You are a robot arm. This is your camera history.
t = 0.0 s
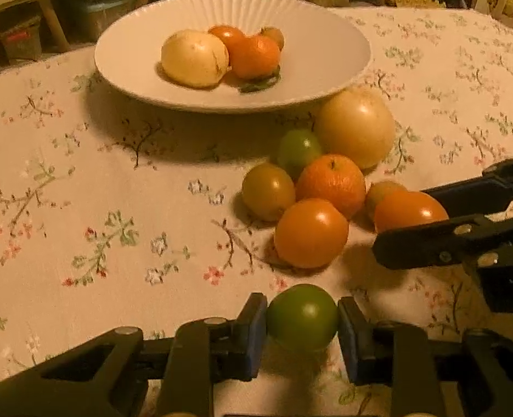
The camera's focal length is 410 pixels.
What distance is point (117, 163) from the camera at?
It's about 24.4 centimetres away.
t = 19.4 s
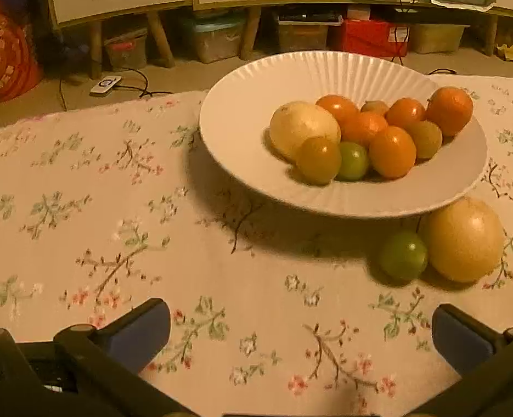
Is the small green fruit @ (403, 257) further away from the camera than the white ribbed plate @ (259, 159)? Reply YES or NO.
NO.
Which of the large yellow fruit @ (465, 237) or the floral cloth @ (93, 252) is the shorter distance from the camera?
It looks like the large yellow fruit is nearer.
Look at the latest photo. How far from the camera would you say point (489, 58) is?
Approximately 120.8 centimetres.
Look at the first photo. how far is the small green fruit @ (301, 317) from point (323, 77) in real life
About 19.3 centimetres, straight-line.
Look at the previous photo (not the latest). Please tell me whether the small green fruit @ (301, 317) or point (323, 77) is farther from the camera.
Point (323, 77), I'd say.
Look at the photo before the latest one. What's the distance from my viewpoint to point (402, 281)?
I'd say 19.7 centimetres.
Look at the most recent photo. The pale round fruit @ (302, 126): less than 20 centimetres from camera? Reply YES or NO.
NO.
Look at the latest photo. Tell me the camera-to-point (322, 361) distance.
That's 19.5 centimetres.
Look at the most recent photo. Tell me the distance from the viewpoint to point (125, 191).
Roughly 28.0 centimetres.
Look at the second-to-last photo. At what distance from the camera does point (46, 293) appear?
That's 18.0 centimetres.
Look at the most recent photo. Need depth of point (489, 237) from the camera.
About 20.5 centimetres from the camera.
